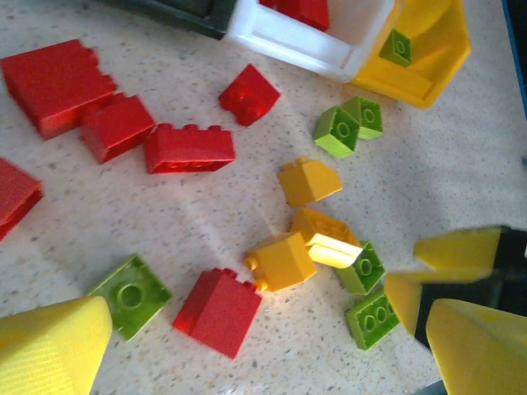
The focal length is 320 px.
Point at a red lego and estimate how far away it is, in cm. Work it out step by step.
Pixel: (216, 314)
Edges: (202, 343), (237, 281)
Size in the image = √((237 - 202)² + (343 - 281)²) = 71 px
True size ≈ 3.7 cm
Distance = focal length · true size / size in the image = 320 · 3.7 / 71 = 16.7 cm
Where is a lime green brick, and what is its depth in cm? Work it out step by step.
Pixel: (335, 135)
Edges: (320, 119), (356, 144)
Size in the image = √((356 - 320)² + (144 - 119)²) = 44 px
True size ≈ 3.8 cm
Distance = focal length · true size / size in the image = 320 · 3.8 / 44 = 27.6 cm
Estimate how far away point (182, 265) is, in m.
0.20
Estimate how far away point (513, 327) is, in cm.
7.1
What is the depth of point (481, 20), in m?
0.55
